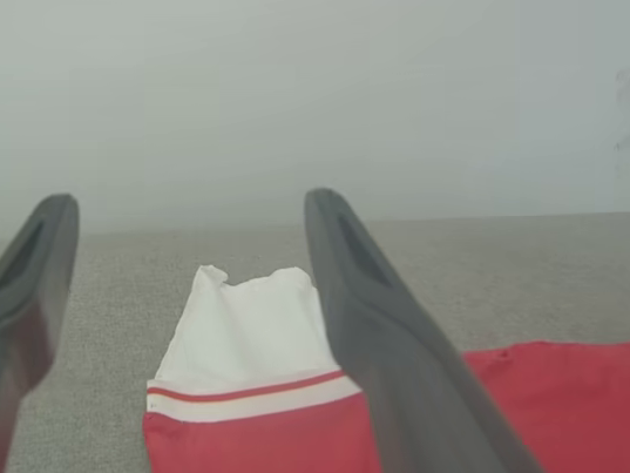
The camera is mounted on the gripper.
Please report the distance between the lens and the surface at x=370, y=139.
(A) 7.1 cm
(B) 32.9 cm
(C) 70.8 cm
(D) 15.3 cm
C
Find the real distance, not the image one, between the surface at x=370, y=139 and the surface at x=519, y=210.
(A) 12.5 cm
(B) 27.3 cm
B
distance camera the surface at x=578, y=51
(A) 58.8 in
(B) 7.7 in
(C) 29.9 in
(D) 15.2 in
C
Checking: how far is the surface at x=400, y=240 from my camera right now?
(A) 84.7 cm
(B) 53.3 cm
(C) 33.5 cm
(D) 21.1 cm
B
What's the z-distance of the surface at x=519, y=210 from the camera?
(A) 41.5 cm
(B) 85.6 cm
B
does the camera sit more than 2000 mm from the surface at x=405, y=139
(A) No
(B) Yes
A
